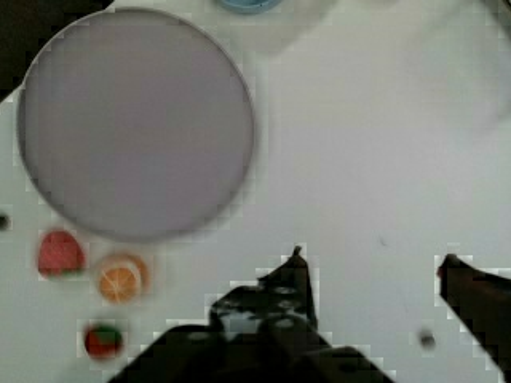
Input: is the strawberry over 100 millimetres wide
Reply YES or NO.
Output: NO
Input: How far does the orange slice lie from the point of view of this shot, in mm?
Output: 520
Input: What's the camera's distance to the lilac plate, in mm?
Output: 502
